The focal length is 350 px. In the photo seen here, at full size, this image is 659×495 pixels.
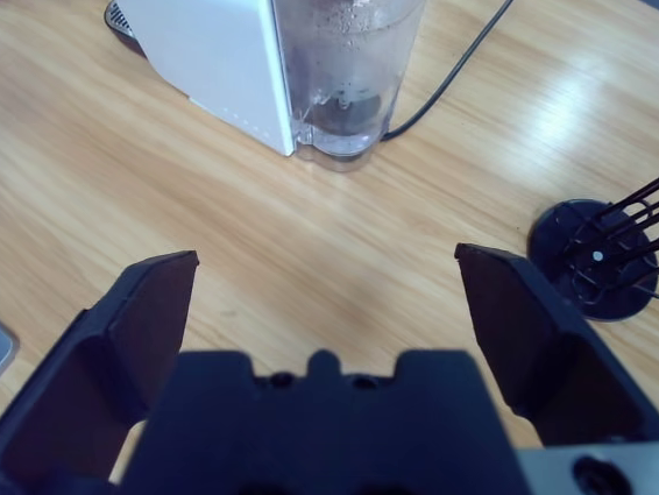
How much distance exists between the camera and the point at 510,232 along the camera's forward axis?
318 mm

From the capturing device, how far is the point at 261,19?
212 mm

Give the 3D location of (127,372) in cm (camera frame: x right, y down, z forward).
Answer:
(-4.6, 2.8, 7.5)

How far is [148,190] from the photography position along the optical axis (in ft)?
1.08

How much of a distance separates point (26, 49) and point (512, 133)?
21.22 inches

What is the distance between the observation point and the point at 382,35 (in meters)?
0.21

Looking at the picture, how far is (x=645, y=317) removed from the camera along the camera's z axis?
0.957 ft

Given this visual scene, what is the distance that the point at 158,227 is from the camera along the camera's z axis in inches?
12.40

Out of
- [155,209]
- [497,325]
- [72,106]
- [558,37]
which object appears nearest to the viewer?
[497,325]

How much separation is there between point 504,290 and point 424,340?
8.06 inches

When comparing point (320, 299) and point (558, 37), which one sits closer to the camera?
point (320, 299)

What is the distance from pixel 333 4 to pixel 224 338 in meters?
0.24

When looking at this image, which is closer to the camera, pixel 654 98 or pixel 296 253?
pixel 296 253

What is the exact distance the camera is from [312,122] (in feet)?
0.95

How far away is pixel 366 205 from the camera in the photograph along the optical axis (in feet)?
1.07

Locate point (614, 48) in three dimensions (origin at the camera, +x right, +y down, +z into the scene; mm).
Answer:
(316, -221, 392)

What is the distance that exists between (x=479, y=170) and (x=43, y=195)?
0.42 metres

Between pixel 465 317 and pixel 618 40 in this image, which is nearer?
pixel 465 317

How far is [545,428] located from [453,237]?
0.822ft

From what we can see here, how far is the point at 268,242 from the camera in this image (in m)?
0.31

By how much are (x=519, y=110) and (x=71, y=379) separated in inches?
16.50

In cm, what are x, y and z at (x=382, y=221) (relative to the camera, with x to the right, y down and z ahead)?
(4.9, -2.3, 32.0)

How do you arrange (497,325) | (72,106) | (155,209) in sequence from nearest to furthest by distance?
1. (497,325)
2. (155,209)
3. (72,106)
